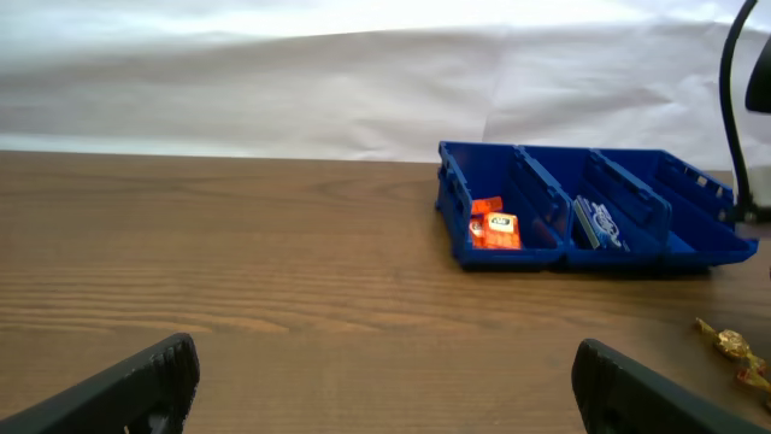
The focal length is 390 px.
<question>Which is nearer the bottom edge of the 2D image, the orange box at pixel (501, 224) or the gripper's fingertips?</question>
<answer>The gripper's fingertips</answer>
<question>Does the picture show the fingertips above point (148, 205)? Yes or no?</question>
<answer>No</answer>
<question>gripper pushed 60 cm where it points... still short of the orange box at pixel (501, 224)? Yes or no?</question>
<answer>No</answer>
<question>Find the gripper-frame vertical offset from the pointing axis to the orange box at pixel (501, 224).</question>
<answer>11.7 cm down</answer>
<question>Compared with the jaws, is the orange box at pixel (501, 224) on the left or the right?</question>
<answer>Right</answer>
